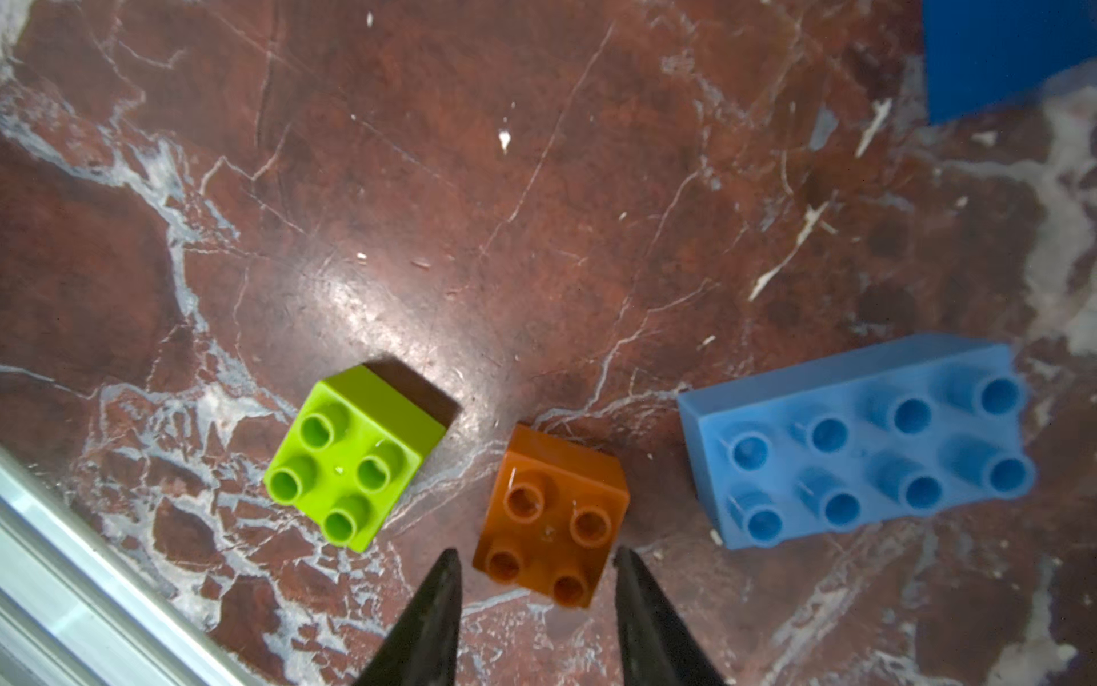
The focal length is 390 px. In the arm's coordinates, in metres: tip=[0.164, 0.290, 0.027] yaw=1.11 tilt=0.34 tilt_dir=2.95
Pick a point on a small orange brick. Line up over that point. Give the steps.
Small orange brick: at (552, 514)
Spot straight below the gripper: (538, 565)
Gap right in the image ≈ 0.003 m
Gap up in the image ≈ 0.013 m
Image right, in the arm's axes = (cos(yaw), sin(yaw)) = (cos(1.11), sin(1.11)) = (0.445, 0.896)
Image up, in the arm's axes = (-sin(yaw), cos(yaw)) = (-0.896, 0.445)
Move = gap right × image right + gap up × image up = 0.003 × (0.445, 0.896) + 0.013 × (-0.896, 0.445) = (-0.010, 0.008) m
Goal = tip + move = (0.164, 0.290) + (-0.010, 0.008) = (0.154, 0.298) m
Length of the move = √((-0.010)² + 0.008²) = 0.013 m
Lined up already (within 0.02 m)? 0.013 < 0.02, so yes
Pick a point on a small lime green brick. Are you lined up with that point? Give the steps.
Small lime green brick: at (350, 454)
Spot straight below the gripper: (538, 565)
Gap right in the image ≈ -0.048 m
Gap up in the image ≈ 0.024 m
Image right, in the arm's axes = (cos(yaw), sin(yaw)) = (cos(1.11), sin(1.11)) = (0.445, 0.896)
Image up, in the arm's axes = (-sin(yaw), cos(yaw)) = (-0.896, 0.445)
Move = gap right × image right + gap up × image up = -0.048 × (0.445, 0.896) + 0.024 × (-0.896, 0.445) = (-0.043, -0.032) m
Goal = tip + move = (0.164, 0.290) + (-0.043, -0.032) = (0.121, 0.258) m
Length of the move = √((-0.043)² + (-0.032)²) = 0.054 m
Lined up (within 0.02 m)? 0.054 ≥ 0.02, so no
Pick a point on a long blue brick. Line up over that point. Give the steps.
Long blue brick: at (854, 439)
Spot straight below the gripper: (538, 565)
Gap right in the image ≈ 0.069 m
Gap up in the image ≈ 0.032 m
Image right, in the arm's axes = (cos(yaw), sin(yaw)) = (cos(1.11), sin(1.11)) = (0.445, 0.896)
Image up, in the arm's axes = (-sin(yaw), cos(yaw)) = (-0.896, 0.445)
Move = gap right × image right + gap up × image up = 0.069 × (0.445, 0.896) + 0.032 × (-0.896, 0.445) = (0.002, 0.076) m
Goal = tip + move = (0.164, 0.290) + (0.002, 0.076) = (0.166, 0.366) m
Length of the move = √(0.002² + 0.076²) = 0.076 m
Lined up already (within 0.02 m)? 0.076 ≥ 0.02, so no
